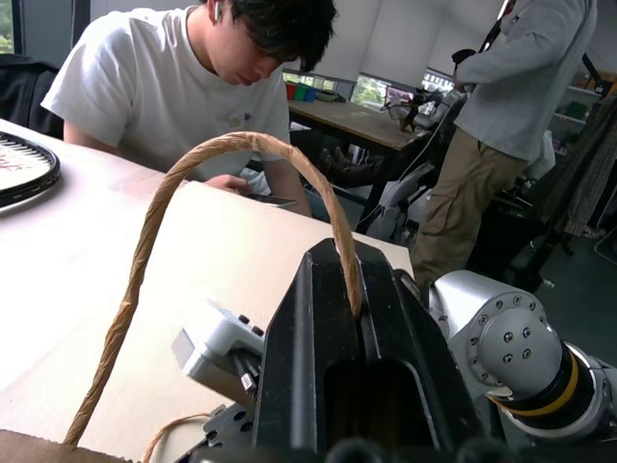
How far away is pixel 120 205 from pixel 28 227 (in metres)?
0.109

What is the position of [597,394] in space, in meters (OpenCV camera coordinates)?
(0.172, 0.096, 0.225)

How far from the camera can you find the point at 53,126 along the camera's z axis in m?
0.687

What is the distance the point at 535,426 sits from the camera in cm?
23.5

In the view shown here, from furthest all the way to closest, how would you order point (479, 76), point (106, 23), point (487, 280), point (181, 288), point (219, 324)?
point (479, 76)
point (106, 23)
point (181, 288)
point (487, 280)
point (219, 324)

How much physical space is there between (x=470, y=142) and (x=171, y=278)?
118.1 cm

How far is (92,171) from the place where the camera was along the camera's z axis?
0.538m

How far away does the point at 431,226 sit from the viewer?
1.360 m

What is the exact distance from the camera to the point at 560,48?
3.516 ft

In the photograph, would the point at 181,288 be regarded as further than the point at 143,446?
Yes

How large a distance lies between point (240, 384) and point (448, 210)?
4.166 ft

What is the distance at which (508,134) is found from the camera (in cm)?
122.2

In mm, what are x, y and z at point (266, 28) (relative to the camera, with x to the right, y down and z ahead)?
(-61, -299, 550)

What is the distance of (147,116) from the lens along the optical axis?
2.359 feet

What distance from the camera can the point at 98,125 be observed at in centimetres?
66.2

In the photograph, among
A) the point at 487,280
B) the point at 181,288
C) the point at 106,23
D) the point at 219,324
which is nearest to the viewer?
the point at 219,324

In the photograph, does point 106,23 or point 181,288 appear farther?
point 106,23

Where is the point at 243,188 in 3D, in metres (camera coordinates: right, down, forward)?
(-0.123, -0.086, 0.725)

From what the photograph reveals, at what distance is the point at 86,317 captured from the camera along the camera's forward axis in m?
0.304

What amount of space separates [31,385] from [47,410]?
0.024 m

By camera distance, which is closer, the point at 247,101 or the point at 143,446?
the point at 143,446

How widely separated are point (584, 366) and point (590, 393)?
0.015m

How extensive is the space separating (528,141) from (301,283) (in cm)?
139.0
